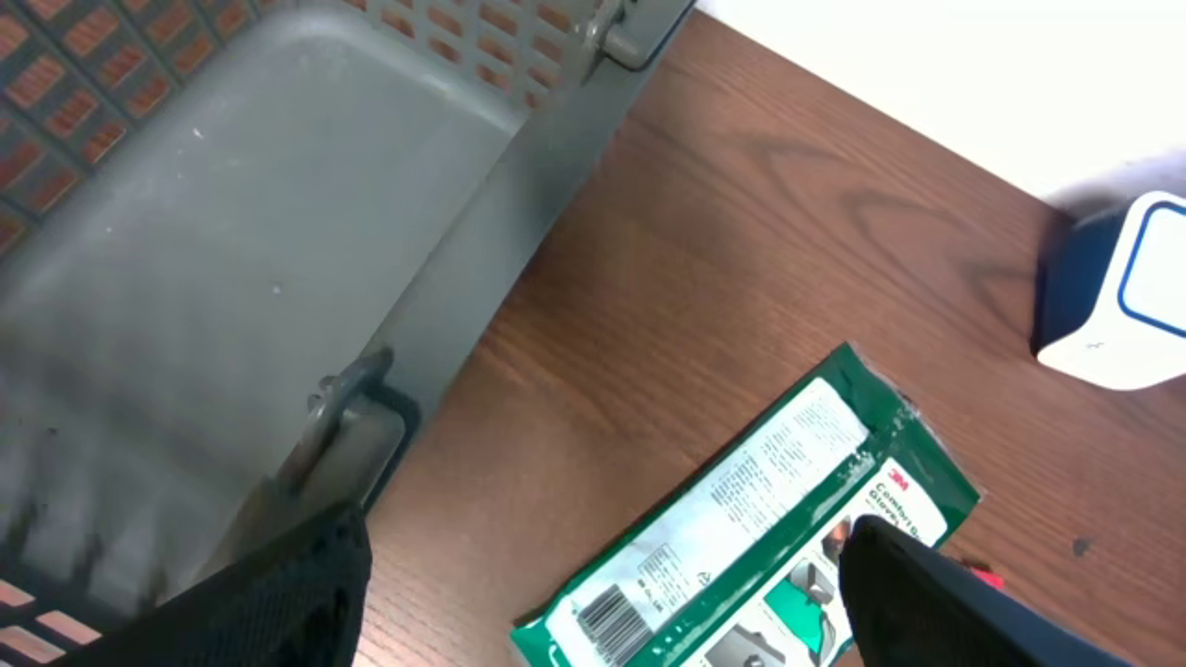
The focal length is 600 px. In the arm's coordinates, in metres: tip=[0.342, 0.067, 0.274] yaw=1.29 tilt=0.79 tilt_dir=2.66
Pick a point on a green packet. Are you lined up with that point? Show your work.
Green packet: at (710, 591)
Where the gripper would land if lowered straight down: (501, 533)
Gap right in the image ≈ 0.123 m
Gap up in the image ≈ -0.031 m
Image right, in the arm's axes = (cos(yaw), sin(yaw)) = (cos(1.29), sin(1.29)) = (0.277, 0.961)
Image up, in the arm's axes = (-sin(yaw), cos(yaw)) = (-0.961, 0.277)
Move = gap right × image right + gap up × image up = 0.123 × (0.277, 0.961) + (-0.031) × (-0.961, 0.277) = (0.064, 0.110) m
New position = tip + move = (0.342, 0.067) + (0.064, 0.110) = (0.406, 0.177) m
Distance to move = √(0.064² + 0.110²) = 0.127 m
Lined up (within 0.02 m)? 0.127 ≥ 0.02, so no
